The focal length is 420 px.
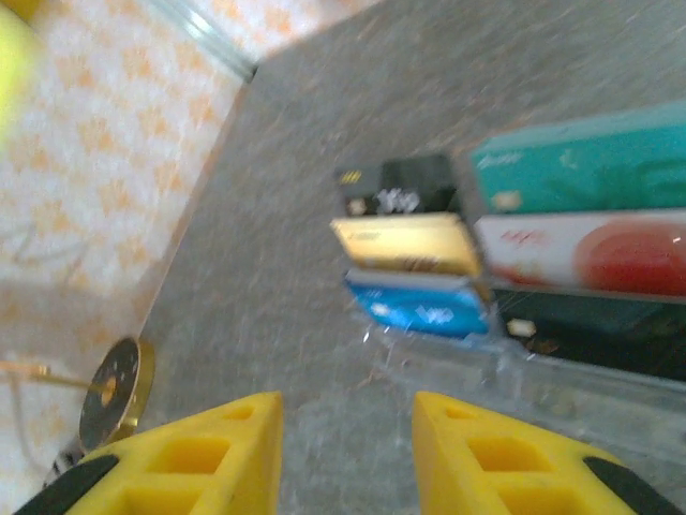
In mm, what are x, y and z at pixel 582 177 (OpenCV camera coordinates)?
(95, -31, 168)

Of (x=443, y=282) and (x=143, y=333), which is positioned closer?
(x=443, y=282)

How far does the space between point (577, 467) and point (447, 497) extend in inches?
0.78

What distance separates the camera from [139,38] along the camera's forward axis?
682 millimetres

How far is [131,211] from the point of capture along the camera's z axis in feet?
2.272

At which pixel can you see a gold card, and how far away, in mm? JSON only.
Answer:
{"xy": [407, 241], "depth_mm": 236}

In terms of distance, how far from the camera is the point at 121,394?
1.756ft

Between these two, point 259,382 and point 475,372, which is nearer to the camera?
point 475,372

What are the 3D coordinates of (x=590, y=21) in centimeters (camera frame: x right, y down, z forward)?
(18.7, -17.9, 32.0)

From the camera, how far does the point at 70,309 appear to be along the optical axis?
2.099 ft

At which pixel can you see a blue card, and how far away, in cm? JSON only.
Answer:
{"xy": [418, 306], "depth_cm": 24.5}

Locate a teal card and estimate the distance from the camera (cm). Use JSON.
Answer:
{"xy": [579, 161], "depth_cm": 16.5}

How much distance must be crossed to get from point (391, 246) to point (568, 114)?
173mm

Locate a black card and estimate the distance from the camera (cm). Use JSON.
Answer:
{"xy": [402, 185], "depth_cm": 23.7}

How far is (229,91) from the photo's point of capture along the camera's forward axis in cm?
80.1

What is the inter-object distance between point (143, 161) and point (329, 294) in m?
0.492

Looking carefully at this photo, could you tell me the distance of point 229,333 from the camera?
1.527 ft

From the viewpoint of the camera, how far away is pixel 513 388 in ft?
0.815

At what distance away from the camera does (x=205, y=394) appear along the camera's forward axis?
45.1 centimetres

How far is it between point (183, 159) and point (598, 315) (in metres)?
0.723

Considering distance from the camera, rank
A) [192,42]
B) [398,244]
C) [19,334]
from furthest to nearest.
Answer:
[192,42] → [19,334] → [398,244]
